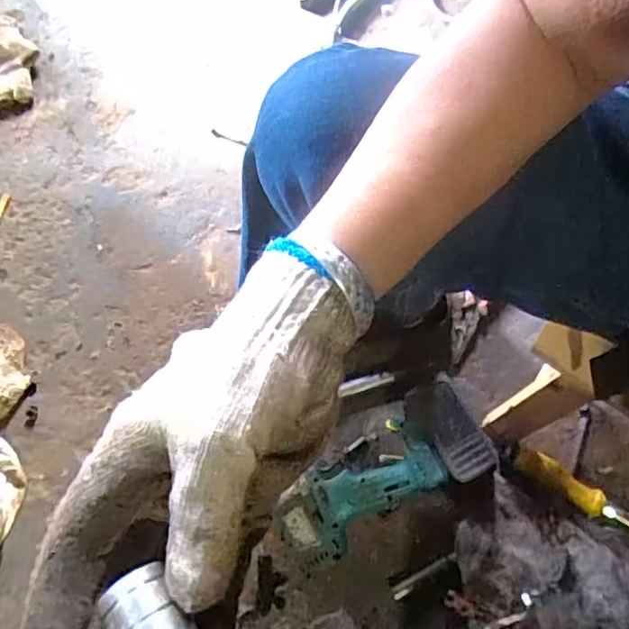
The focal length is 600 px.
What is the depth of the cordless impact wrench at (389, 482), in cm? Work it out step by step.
Edges: (279, 529), (473, 418)
True span parallel to the image plane ≈ 24.6 cm
Span in the image = sqrt((473 - 279)^2 + (529 - 418)^2) = 224 px
Distance from the camera = focal length * true span / span in the image = 600 * 24.6 / 224 = 65.9 cm
